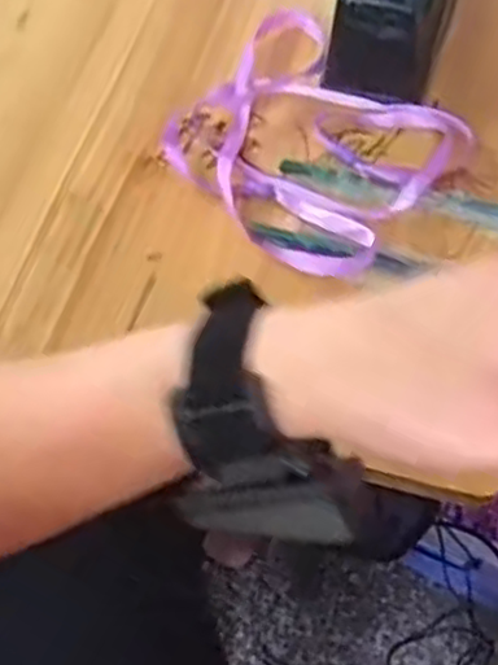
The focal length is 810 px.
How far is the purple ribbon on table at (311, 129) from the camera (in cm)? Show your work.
Opposite edges: (196, 103), (377, 265)
True span: about 13.7 cm
Span in the image = sqrt((377 - 196)^2 + (265 - 103)^2) = 243 px
Depth = focal length * true span / span in the image = 810 * 13.7 / 243 = 45.7 cm
